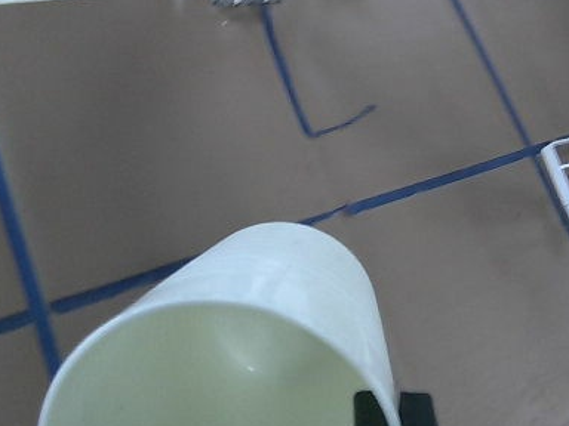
1. Point (313, 179) farther than point (24, 411) by?
(a) 294 millimeters
(b) 141 millimeters
b
2. depth of point (209, 184)
(a) 600 millimeters
(b) 253 millimeters
(c) 390 millimeters
(d) 164 millimeters
a
3. Less than 1000 millimeters from the camera: is that where point (301, 37) is?
(a) Yes
(b) No
a
4. Work out how far point (387, 27) is from the camera's viewpoint.
(a) 149 millimeters
(b) 322 millimeters
(c) 69 millimeters
(d) 696 millimeters
d
5. Point (166, 388) — depth?
(a) 394 millimeters
(b) 52 millimeters
(c) 102 millimeters
(d) 200 millimeters
d
